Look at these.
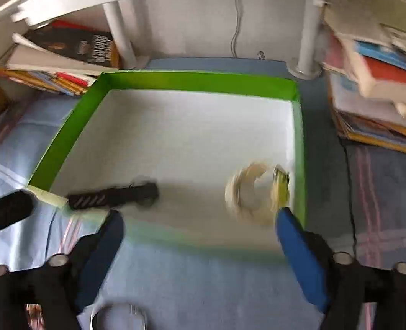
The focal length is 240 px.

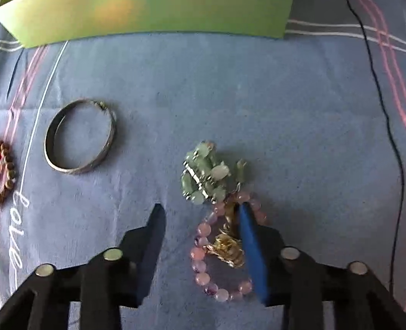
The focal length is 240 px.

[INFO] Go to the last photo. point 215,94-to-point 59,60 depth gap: 2.5 centimetres
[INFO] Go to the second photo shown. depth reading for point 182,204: 14.0 centimetres
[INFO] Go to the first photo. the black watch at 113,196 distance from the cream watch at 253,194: 13.3 centimetres
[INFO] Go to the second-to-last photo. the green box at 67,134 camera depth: 26.2 centimetres
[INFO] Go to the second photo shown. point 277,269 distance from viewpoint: 7.1 centimetres
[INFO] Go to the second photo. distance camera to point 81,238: 14.0 centimetres
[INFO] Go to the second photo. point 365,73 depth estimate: 14.8 centimetres
